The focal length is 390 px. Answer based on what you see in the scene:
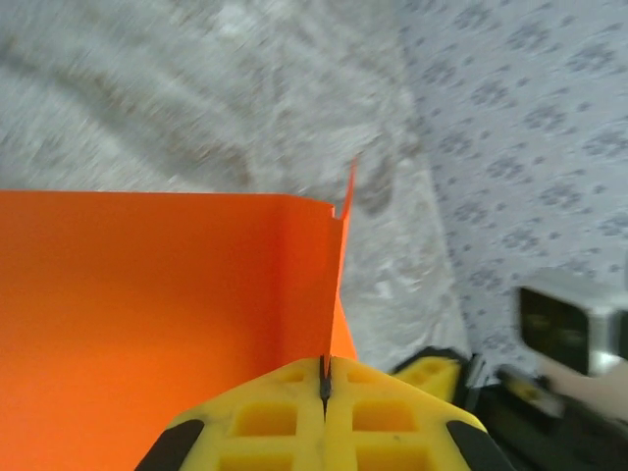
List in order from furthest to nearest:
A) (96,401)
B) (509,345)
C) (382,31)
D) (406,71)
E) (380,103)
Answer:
1. (509,345)
2. (406,71)
3. (382,31)
4. (380,103)
5. (96,401)

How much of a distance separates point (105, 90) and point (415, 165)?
0.433 meters

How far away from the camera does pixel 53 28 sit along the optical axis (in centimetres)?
19.4

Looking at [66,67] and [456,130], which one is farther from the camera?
[456,130]

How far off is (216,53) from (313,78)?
122 millimetres

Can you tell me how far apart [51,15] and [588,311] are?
11.70 inches

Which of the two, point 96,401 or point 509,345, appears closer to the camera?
point 96,401

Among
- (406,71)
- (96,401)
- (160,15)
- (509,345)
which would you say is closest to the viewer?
(96,401)

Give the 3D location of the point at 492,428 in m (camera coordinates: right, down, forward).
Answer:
(0.102, 0.113, 0.225)

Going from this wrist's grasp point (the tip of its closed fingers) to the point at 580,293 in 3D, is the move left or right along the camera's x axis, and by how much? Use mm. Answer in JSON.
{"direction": "right", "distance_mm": 122}

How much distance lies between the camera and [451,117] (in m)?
0.615

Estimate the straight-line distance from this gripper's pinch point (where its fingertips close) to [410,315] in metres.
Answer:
0.399

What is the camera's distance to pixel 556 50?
521mm

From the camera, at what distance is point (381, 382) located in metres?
0.075

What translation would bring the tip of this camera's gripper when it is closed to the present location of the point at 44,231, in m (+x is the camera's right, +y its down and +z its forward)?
(-0.110, -0.037, 0.058)

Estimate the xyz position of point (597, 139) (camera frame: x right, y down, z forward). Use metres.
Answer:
(0.378, -0.131, 0.517)

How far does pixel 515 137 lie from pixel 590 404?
0.466 m

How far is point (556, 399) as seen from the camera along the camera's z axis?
0.659 ft

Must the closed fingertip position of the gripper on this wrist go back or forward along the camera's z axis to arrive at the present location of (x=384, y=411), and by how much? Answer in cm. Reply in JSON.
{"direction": "back", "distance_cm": 2.4}

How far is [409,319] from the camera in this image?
0.467 meters

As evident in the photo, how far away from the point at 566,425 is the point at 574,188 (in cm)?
45.6

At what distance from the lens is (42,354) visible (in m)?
0.152

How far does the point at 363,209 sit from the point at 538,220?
32.5 centimetres

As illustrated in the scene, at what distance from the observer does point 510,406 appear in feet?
0.726

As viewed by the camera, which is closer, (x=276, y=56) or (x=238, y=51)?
(x=238, y=51)

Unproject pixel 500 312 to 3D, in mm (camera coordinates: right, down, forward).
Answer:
(304, 127, 639)

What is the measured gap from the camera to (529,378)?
0.224m
